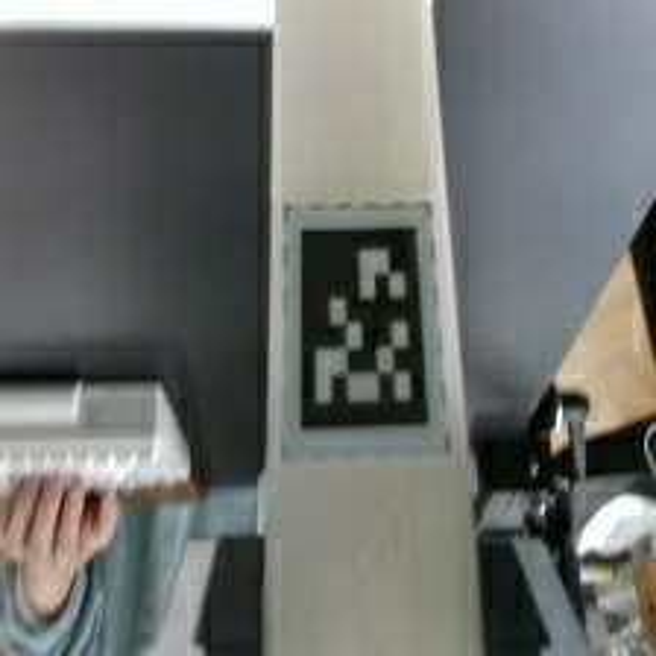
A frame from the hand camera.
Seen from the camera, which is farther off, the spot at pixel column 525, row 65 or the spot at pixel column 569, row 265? The spot at pixel column 569, row 265
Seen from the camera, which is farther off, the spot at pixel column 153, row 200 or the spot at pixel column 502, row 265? The spot at pixel column 502, row 265
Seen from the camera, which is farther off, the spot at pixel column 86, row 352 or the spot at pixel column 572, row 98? The spot at pixel column 86, row 352
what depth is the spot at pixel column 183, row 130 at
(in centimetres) 26.3cm
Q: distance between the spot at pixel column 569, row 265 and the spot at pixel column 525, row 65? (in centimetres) 13.6cm
